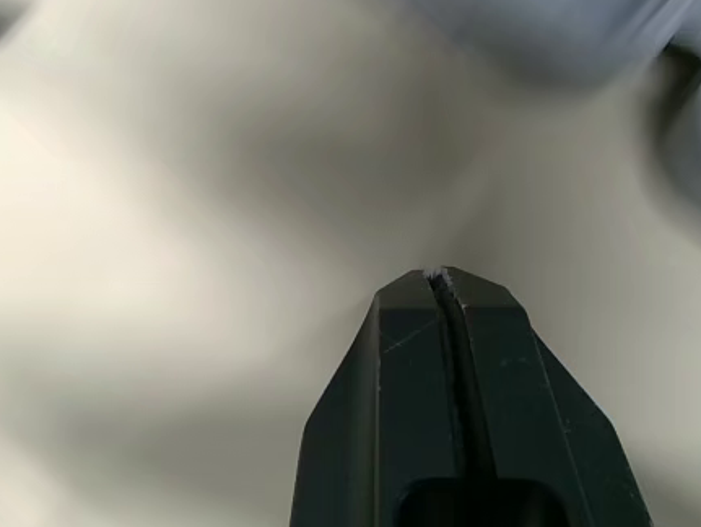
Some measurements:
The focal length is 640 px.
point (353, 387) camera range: 0.07 metres.
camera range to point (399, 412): 0.06 metres.
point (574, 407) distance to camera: 0.07 metres.
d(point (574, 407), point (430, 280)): 0.03 metres.
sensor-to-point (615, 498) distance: 0.06 metres.
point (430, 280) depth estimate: 0.09 metres.
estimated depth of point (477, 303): 0.08 metres.
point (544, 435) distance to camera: 0.06 metres.
